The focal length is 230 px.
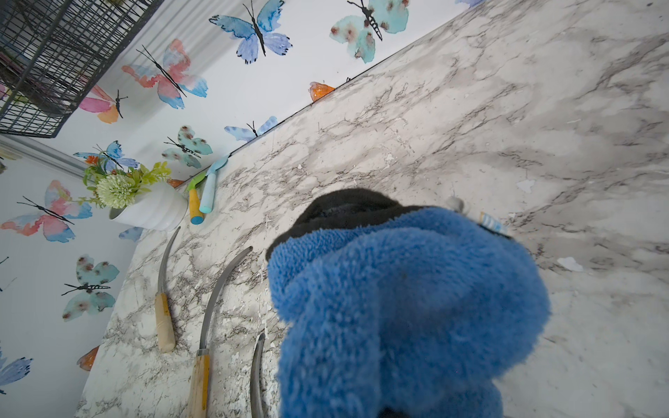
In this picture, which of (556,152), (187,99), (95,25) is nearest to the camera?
(556,152)

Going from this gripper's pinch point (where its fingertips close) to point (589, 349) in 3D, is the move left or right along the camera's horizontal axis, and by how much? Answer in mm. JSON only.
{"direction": "right", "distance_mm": 194}

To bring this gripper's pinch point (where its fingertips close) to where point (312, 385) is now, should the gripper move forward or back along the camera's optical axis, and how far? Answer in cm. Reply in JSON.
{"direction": "back", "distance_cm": 4.6}

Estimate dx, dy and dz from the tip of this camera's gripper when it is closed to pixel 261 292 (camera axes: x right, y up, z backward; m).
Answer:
(-0.118, -0.073, -0.272)

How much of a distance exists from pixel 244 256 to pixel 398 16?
19.31 inches

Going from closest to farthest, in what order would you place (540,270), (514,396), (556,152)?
(514,396) → (540,270) → (556,152)

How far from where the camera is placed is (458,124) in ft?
1.025

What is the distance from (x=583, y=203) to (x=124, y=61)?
0.734 metres

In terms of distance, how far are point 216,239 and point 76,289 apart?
43.8 cm

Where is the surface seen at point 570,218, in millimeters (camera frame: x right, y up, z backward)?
(217, -10, -215)

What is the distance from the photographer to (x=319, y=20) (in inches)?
16.72

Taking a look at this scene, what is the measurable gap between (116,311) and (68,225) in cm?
25.1

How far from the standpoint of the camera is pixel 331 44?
45.5 cm

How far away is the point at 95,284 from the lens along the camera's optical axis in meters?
0.620

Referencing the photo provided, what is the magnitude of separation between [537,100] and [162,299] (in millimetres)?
686

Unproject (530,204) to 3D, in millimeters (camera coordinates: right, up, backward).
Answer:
(196, 2, -236)

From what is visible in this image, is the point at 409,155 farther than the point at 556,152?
Yes

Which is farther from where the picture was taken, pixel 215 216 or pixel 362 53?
pixel 215 216

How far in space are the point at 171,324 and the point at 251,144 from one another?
1.282 ft

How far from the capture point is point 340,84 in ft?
1.698

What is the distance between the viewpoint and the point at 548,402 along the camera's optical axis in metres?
0.179

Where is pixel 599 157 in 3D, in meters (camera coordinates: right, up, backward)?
(0.252, 0.045, -0.223)

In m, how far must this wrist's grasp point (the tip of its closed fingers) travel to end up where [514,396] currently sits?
0.194

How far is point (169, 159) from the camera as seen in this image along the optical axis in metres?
0.662

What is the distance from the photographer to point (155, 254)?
596mm

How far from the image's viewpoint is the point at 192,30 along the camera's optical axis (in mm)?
425

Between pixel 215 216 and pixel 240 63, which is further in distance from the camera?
pixel 215 216
